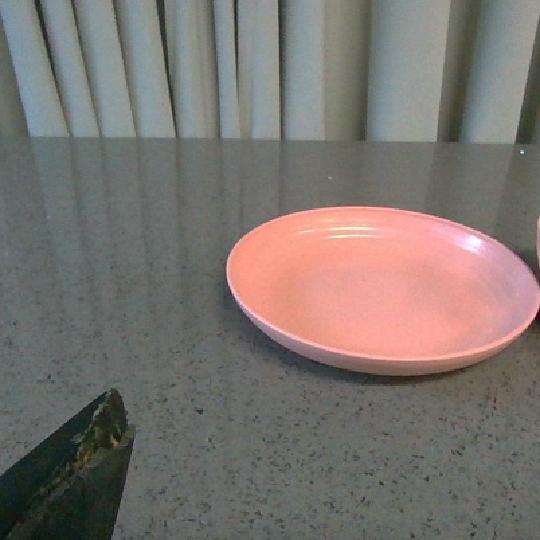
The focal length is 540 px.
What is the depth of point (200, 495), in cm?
22.4
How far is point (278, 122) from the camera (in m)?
0.71
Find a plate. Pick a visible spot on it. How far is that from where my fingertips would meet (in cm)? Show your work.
Where the fingertips would meet: at (339, 397), depth ≈ 10.2 cm
Plate: at (380, 290), depth ≈ 36.5 cm
Ahead = object depth - fingertip depth = 36.5 - 10.2 = 26.3 cm
Right of the fingertips ≈ 5.1 cm
Down from the fingertips ≈ -1.7 cm
Distance = √(ahead² + right² + down²) = √(26.3² + 5.1² + (-1.7)²) = 26.8 cm
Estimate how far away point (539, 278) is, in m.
0.40
